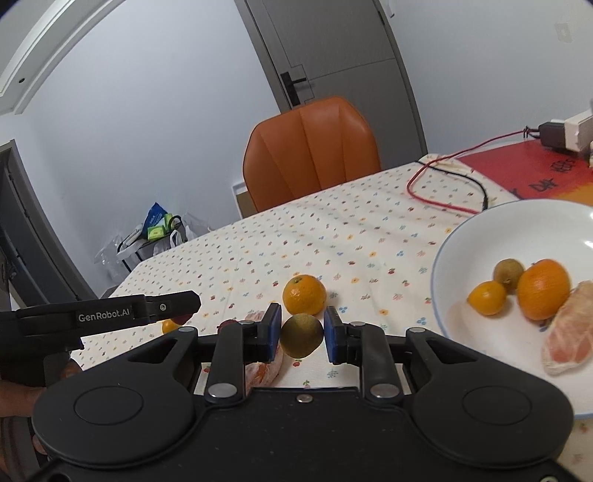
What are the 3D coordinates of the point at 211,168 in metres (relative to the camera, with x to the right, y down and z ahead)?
(-0.680, -0.546, 1.869)

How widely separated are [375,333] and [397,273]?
0.575ft

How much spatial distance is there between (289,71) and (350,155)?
106.8 cm

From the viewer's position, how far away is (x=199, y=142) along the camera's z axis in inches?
69.82

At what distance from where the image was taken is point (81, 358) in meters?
0.311

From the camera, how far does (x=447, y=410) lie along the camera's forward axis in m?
0.045

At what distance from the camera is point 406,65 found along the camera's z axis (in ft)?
4.786

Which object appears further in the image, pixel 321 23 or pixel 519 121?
pixel 321 23

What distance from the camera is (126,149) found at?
68.78 inches

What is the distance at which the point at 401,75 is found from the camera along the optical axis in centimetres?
153.9

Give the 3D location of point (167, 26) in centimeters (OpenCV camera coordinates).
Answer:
(-97.6, -154.5, 130.9)

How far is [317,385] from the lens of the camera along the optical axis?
0.183 m

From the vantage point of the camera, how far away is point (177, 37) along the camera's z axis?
1367 mm

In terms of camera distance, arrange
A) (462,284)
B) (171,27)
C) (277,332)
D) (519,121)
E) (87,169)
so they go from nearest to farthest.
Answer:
(277,332)
(462,284)
(519,121)
(171,27)
(87,169)

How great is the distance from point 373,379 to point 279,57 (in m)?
1.908

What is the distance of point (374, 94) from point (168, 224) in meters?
1.707

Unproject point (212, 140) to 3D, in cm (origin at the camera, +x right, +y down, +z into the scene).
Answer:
(-65.3, -72.9, 177.2)

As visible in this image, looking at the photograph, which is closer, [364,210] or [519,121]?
[364,210]

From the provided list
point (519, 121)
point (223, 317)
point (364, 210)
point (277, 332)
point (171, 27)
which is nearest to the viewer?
point (277, 332)

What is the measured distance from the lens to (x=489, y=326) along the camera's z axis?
0.519 feet

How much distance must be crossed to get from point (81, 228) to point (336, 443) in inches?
117.30

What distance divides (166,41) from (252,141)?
1.372 meters

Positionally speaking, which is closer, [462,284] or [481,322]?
[481,322]
